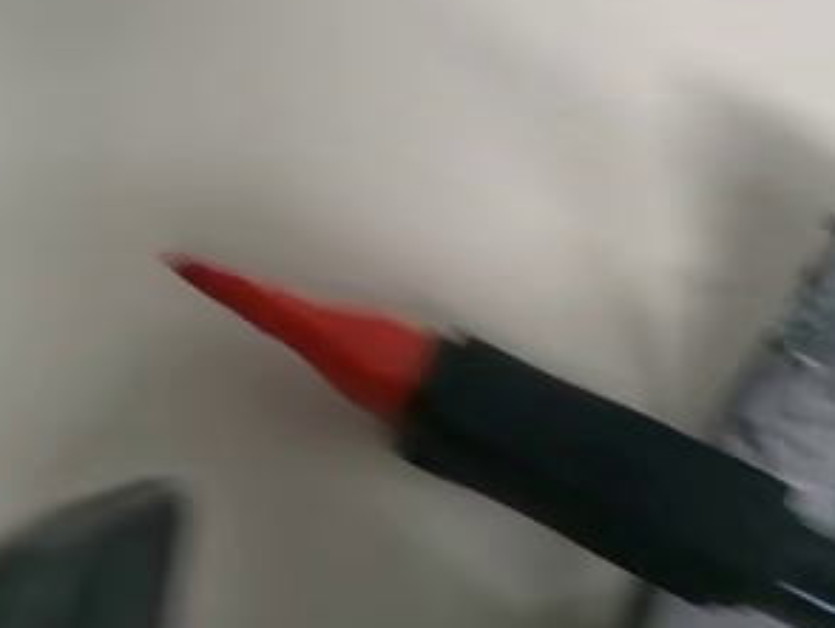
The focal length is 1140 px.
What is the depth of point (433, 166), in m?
0.14
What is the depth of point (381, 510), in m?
0.12
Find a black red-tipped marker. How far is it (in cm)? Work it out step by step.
Pixel: (577, 475)
Edges: (508, 507), (567, 382)
Size in the image = sqrt((567 - 508)^2 + (507 - 382)^2) = 138 px
Physical size: about 1.5 cm
Depth = focal length * physical size / size in the image = 1140 * 1.5 / 138 = 12.4 cm
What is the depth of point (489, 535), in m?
0.12
